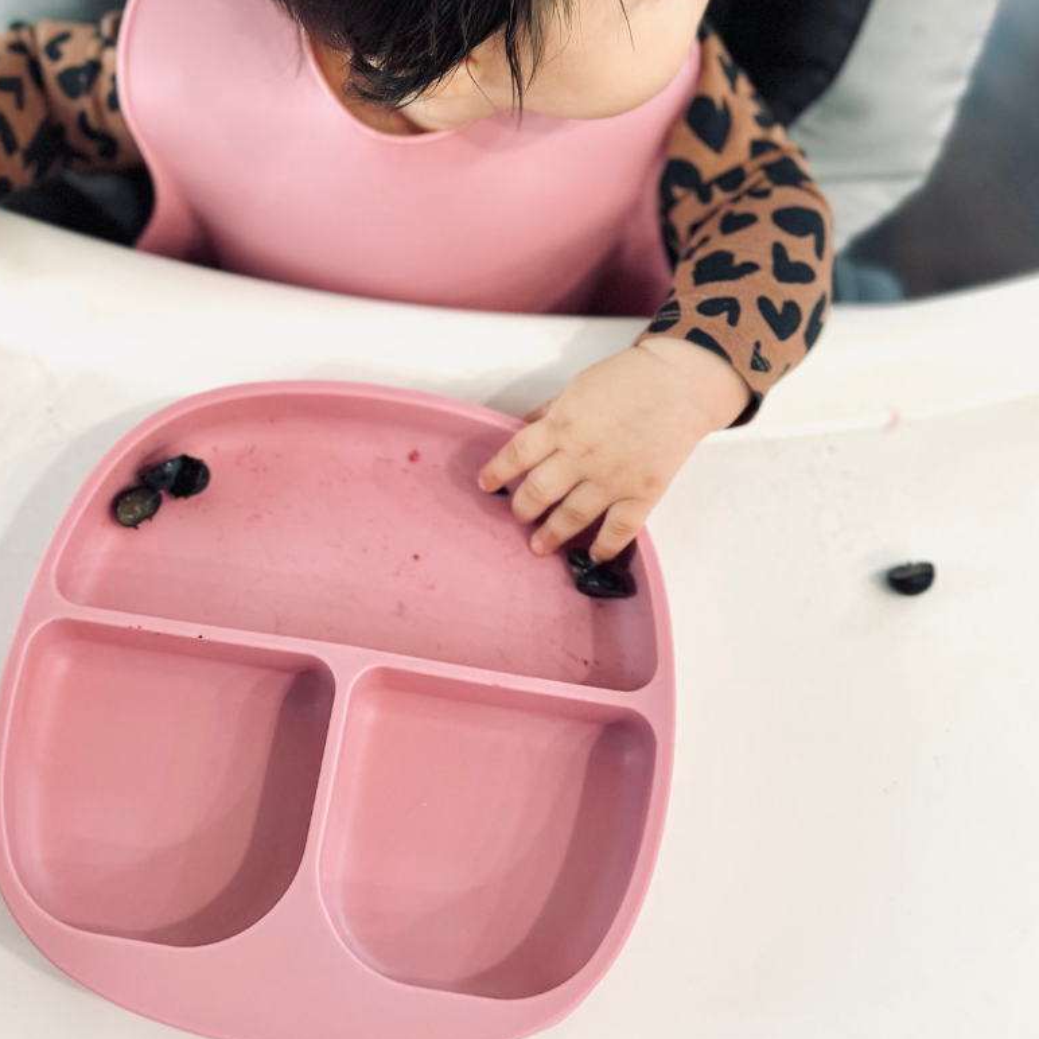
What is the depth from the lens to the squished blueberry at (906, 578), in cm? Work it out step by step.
Edge pixels: (884, 578), (934, 578)
Physical size across the line of sight ~ 2.3 cm
Size in the image = 934 - 884 = 50 px
Focal length ~ 1130 px
Distance from the camera = focal length * physical size / size in the image = 1130 * 2.3 / 50 = 52.0 cm
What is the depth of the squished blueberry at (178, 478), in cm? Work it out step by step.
Edge pixels: (142, 484), (207, 465)
Physical size across the line of sight ~ 3.1 cm
Size in the image = sqrt((207 - 142)**2 + (484 - 465)**2) = 68 px
Distance from the camera = focal length * physical size / size in the image = 1130 * 3.1 / 68 = 51.5 cm
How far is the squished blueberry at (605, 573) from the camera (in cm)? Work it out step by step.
Edge pixels: (566, 562), (635, 588)
Physical size across the line of sight ~ 3.3 cm
Size in the image = sqrt((635 - 566)**2 + (588 - 562)**2) = 74 px
Distance from the camera = focal length * physical size / size in the image = 1130 * 3.3 / 74 = 50.4 cm
